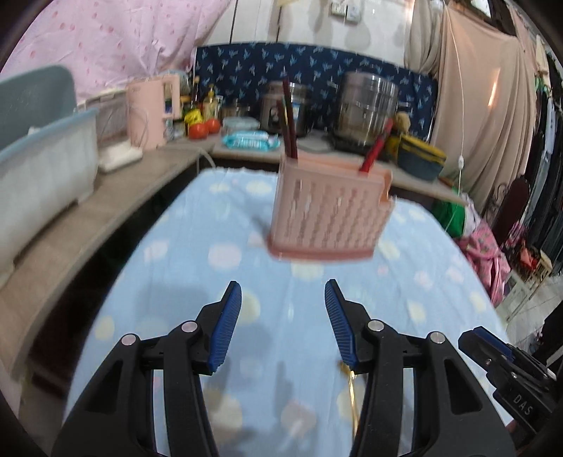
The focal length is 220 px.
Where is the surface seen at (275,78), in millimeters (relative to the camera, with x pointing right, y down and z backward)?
(-36, -827, -989)

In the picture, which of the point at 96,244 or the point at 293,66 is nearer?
the point at 96,244

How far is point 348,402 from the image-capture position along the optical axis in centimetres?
16.0

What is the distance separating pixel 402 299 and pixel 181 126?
0.959m

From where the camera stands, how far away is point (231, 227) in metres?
0.360

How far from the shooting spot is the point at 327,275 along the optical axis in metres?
0.306

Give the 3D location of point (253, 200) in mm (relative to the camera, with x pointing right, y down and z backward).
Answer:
(-58, -58, -445)

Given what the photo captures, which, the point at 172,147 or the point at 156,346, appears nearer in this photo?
the point at 156,346

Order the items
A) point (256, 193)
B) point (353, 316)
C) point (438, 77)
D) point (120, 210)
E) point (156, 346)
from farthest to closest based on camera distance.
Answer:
point (438, 77) → point (256, 193) → point (120, 210) → point (353, 316) → point (156, 346)

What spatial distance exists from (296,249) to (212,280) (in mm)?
128

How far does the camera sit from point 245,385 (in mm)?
169

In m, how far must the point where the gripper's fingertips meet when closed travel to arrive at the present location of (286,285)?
0.157

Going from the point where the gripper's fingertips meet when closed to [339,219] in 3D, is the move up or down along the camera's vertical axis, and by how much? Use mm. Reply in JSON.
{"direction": "up", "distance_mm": 47}

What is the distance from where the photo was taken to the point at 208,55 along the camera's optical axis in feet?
2.971

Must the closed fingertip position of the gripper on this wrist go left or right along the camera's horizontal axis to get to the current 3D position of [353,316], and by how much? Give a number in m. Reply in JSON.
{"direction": "right", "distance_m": 0.030}

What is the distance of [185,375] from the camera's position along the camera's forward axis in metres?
0.048

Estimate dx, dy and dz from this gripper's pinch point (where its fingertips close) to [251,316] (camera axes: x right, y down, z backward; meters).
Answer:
(-0.036, 0.068, -0.106)

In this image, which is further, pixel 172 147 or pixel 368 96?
pixel 368 96

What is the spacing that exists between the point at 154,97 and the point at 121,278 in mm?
558

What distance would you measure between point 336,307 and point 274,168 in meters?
0.658

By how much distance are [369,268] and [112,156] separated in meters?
0.652

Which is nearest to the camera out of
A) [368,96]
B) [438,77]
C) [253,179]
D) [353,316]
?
[353,316]

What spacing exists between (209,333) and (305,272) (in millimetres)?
242

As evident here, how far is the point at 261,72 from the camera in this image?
3.192 feet

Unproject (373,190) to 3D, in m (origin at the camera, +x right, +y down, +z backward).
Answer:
(0.124, -0.051, -0.271)

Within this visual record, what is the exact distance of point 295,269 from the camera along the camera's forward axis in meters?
0.307

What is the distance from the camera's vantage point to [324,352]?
0.688 ft
